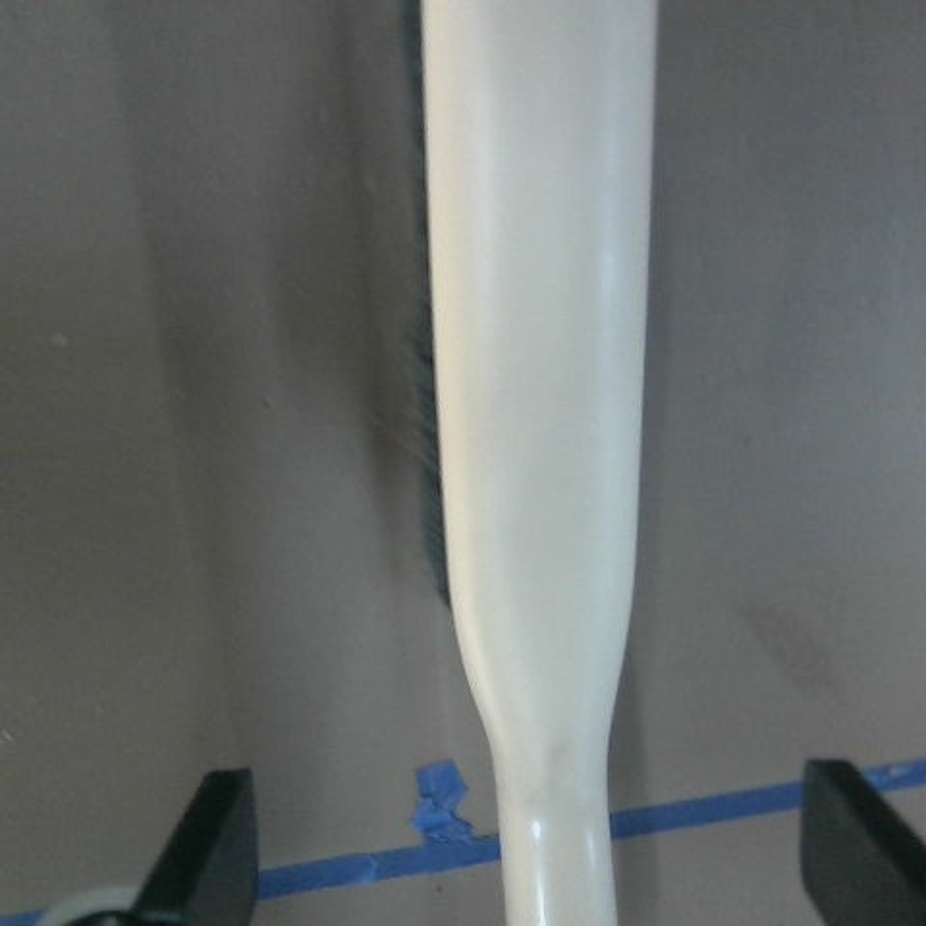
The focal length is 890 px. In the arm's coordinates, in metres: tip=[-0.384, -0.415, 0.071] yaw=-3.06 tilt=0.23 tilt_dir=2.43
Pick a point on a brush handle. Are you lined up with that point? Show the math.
Brush handle: pixel (535, 386)
Where the gripper would land: (494, 713)
Error right in the picture ≈ 0.006 m
Error up in the picture ≈ 0.069 m
Picture right, in the arm's axes = (cos(yaw), sin(yaw)) = (cos(-3.06), sin(-3.06)) = (-0.997, -0.082)
Picture up, in the arm's axes = (-sin(yaw), cos(yaw)) = (0.082, -0.997)
Move = error right * picture right + error up * picture up = 0.006 * (-0.997, -0.082) + 0.069 * (0.082, -0.997) = (0.000, -0.069) m
New position = tip + move = (-0.384, -0.415) + (0.000, -0.069) = (-0.384, -0.484) m
Length of the move = sqrt(0.000^2 + (-0.069)^2) = 0.069 m
Lined up (within 0.02 m)? 0.069 >= 0.02, so no
